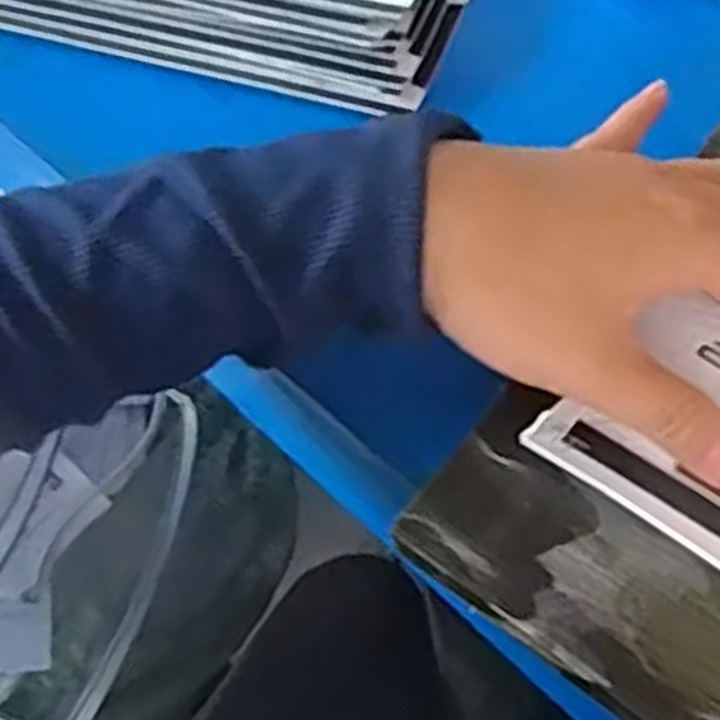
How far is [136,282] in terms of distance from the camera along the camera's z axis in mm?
274

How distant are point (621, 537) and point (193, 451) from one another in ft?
1.80

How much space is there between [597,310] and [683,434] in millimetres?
43

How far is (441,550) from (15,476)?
1.674ft

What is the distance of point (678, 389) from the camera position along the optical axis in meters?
0.27

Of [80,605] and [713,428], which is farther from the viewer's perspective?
[80,605]

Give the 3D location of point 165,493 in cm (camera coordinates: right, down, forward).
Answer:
(-14.1, 9.9, 76.7)

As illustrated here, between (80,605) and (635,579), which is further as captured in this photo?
(80,605)

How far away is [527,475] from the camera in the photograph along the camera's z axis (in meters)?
0.29

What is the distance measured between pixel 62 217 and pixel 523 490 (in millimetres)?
148

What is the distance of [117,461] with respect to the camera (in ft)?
2.50

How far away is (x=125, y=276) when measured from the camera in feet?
0.90

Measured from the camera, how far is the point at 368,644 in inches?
26.53

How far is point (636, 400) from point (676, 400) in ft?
0.04

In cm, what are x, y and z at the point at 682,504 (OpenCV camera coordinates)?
(9.2, 4.1, 28.1)

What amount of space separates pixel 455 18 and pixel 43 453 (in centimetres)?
46.6

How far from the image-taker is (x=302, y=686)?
650mm

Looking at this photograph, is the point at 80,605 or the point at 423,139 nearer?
the point at 423,139

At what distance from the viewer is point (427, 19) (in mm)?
402

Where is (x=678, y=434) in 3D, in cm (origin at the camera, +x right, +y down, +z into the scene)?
(8.8, 2.1, 27.1)

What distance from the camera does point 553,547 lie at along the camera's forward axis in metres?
0.28
